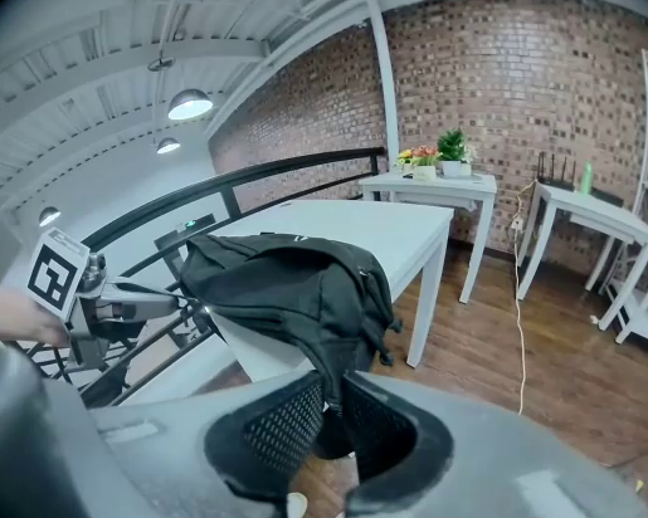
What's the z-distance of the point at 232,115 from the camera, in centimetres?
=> 334.3 cm
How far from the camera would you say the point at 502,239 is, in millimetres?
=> 1318 mm
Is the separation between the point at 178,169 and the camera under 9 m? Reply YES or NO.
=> YES
